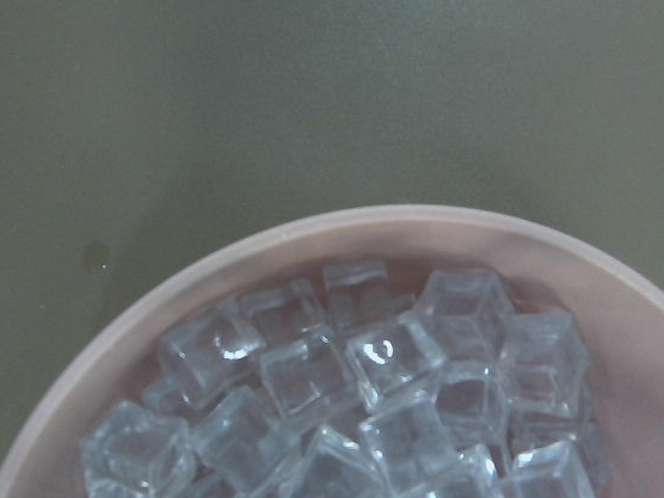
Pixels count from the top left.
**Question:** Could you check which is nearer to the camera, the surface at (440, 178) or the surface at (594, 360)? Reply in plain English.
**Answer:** Out of the surface at (440, 178) and the surface at (594, 360), closest to the camera is the surface at (594, 360).

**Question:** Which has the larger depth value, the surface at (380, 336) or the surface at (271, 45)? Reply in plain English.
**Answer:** From the camera's viewpoint, the farther of the surface at (380, 336) and the surface at (271, 45) is the surface at (271, 45).

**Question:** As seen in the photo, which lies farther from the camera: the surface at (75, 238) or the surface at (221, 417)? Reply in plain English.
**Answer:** Of the surface at (75, 238) and the surface at (221, 417), the more remote from the camera is the surface at (75, 238).

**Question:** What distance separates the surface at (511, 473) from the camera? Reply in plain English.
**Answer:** From the viewpoint of this photo, the surface at (511, 473) is 17.5 centimeters away.

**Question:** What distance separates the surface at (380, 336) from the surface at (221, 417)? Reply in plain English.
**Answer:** The distance from the surface at (380, 336) to the surface at (221, 417) is 5.2 centimeters.

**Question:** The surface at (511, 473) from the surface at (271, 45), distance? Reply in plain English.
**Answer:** The segment joining the surface at (511, 473) and the surface at (271, 45) has a length of 18.1 centimeters.

